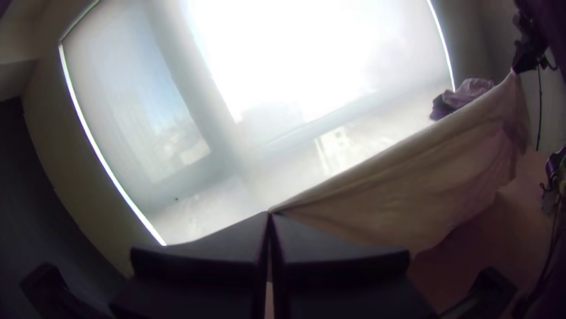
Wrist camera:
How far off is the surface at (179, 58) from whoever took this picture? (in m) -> Looks like 0.628 m.
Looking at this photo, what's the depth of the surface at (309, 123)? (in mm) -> Approximately 771 mm.
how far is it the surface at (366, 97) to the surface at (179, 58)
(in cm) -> I'd say 76.1 cm.
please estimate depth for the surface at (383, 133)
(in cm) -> Somewhere near 81.2 cm.
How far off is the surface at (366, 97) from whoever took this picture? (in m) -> 0.758 m from the camera.
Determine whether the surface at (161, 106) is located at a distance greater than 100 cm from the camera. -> No
